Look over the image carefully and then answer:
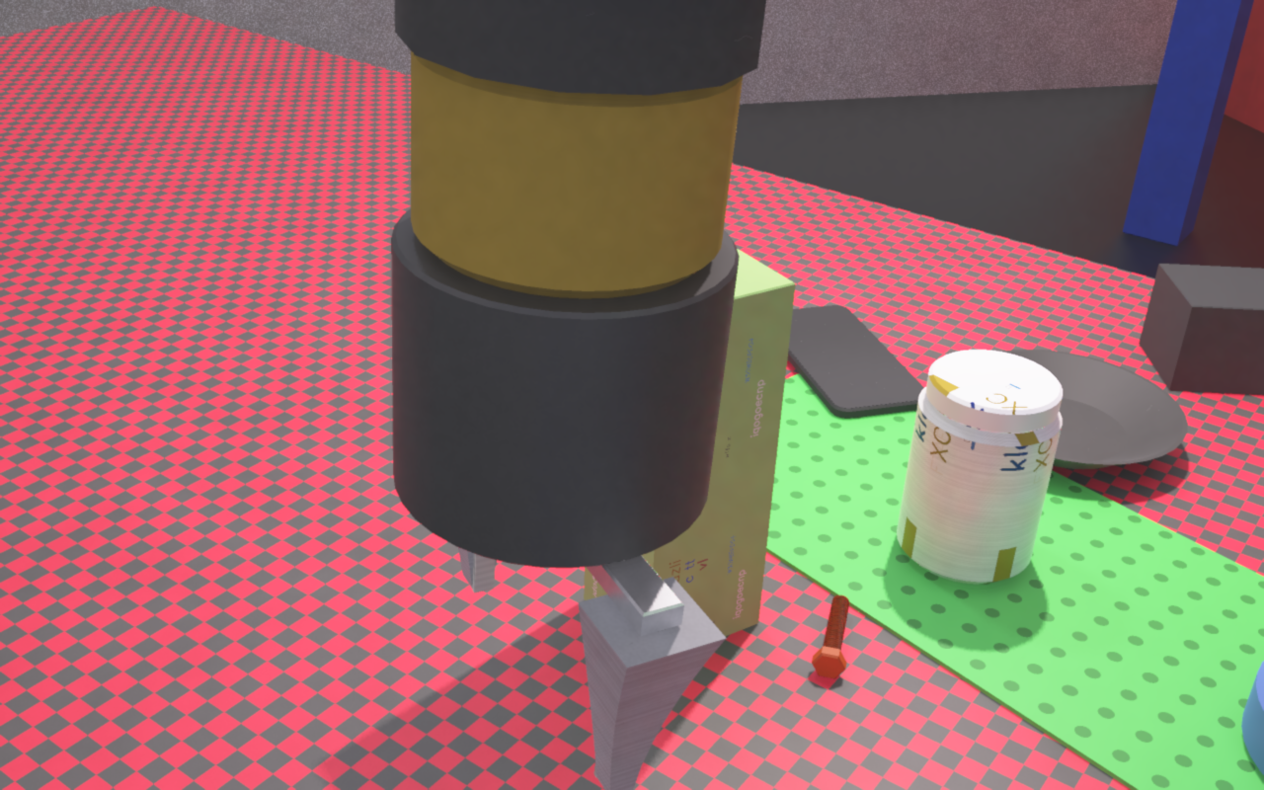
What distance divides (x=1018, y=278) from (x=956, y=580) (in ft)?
1.539

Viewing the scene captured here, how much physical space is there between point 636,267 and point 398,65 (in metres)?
3.717

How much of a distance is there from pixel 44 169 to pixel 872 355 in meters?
0.834

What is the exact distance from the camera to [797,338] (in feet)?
3.340

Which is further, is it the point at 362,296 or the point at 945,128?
the point at 945,128

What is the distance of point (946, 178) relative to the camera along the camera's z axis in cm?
361.9

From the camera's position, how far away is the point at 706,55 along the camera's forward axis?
0.233 m

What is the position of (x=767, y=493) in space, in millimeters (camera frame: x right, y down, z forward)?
(71, 51, 690)

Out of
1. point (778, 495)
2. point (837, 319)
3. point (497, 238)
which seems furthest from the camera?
point (837, 319)

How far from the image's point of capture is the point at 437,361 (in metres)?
0.261

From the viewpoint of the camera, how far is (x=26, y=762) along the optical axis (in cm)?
62.5

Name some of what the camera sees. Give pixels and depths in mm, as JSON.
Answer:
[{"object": "phone", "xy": [848, 364], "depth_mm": 983}]

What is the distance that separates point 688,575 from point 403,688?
15.7 cm

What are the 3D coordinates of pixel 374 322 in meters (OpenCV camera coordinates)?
(-0.201, -0.057, 1.038)

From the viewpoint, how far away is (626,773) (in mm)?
299

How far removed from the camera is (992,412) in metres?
0.712

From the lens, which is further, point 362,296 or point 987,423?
point 362,296

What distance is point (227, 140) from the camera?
4.563ft
